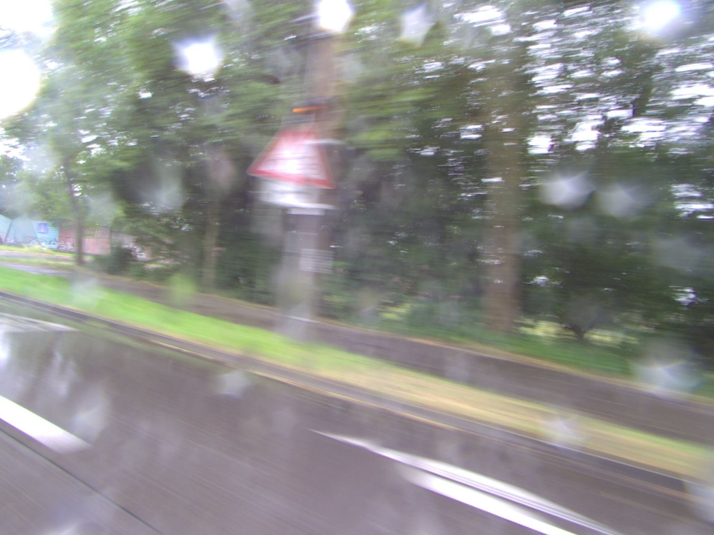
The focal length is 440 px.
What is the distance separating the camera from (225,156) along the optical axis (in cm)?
750

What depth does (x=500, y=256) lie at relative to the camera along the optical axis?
11103mm

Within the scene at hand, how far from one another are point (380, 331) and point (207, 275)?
9277 mm

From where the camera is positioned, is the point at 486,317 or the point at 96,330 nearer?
the point at 96,330

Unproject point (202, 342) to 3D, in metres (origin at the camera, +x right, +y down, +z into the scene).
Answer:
(-2.74, 1.28, 7.63)

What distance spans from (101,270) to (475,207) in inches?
779

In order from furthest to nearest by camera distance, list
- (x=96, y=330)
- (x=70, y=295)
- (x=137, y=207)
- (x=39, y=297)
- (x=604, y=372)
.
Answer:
(x=137, y=207) > (x=70, y=295) > (x=39, y=297) > (x=604, y=372) > (x=96, y=330)

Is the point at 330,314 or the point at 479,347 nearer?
the point at 479,347

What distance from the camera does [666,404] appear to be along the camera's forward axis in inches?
318

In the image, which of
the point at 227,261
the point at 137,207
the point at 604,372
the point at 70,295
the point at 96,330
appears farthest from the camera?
the point at 137,207

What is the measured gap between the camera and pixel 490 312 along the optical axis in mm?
12067

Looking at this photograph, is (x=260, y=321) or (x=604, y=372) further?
(x=260, y=321)

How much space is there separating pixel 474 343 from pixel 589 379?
278cm

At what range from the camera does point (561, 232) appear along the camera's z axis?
11034mm

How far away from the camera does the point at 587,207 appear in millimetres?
11400

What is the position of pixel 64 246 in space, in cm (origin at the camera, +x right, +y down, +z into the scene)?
(-4609, -316, 6722)

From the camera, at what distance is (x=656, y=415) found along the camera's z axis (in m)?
7.04

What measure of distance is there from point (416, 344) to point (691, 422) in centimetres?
584

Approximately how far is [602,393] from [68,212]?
3058 cm

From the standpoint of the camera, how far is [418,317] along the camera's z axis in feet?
42.1

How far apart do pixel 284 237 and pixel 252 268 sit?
6.87 ft

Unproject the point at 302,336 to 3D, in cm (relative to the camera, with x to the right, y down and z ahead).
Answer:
(-103, 127, 829)

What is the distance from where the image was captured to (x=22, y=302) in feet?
34.3
